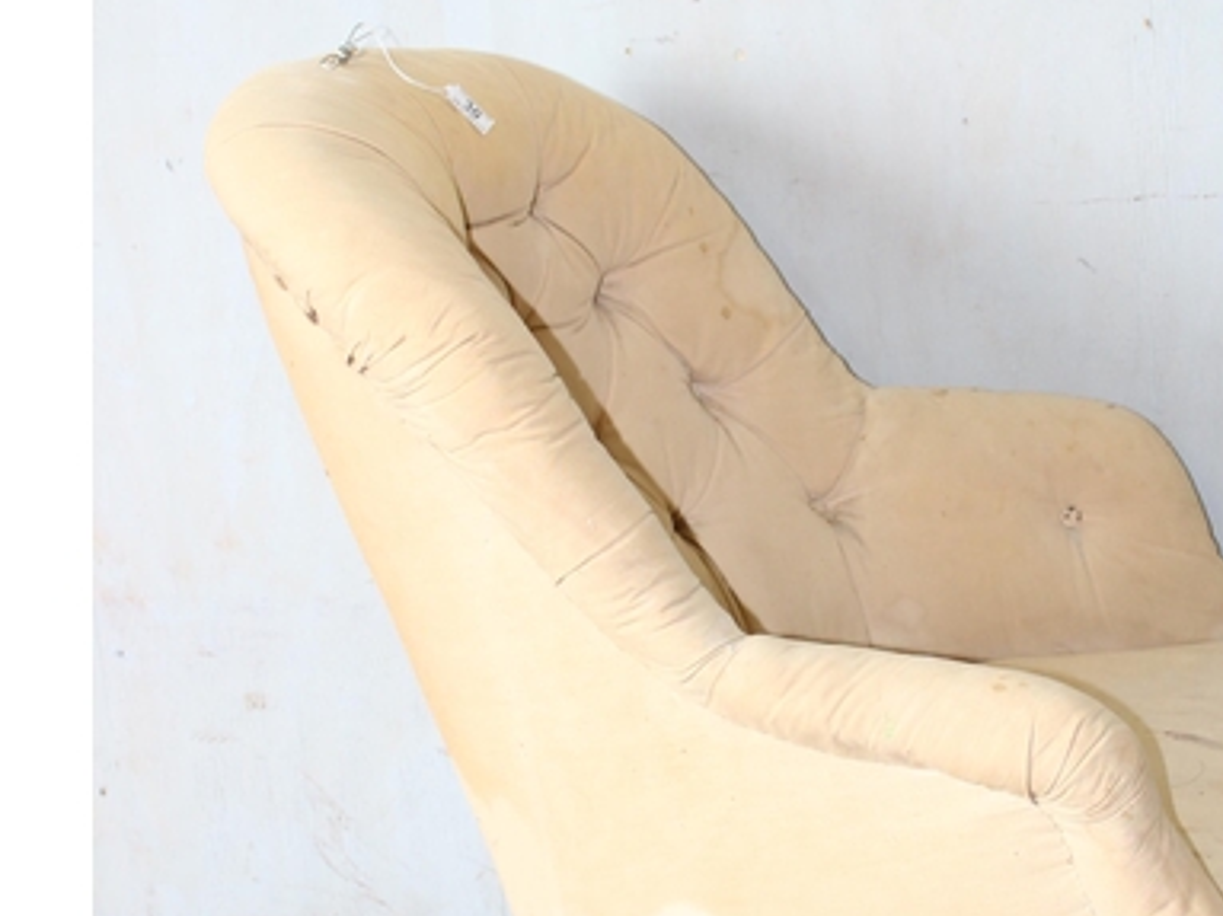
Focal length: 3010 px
| the cream upholstered armchair located at column 831, row 690 distance from lens | 1.63 meters |
| the chair arm located at column 1039, row 773 camera depth | 1.60 meters |
